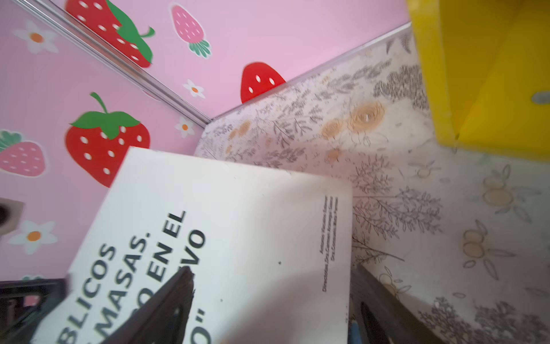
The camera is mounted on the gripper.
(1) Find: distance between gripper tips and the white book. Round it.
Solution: 2 inches
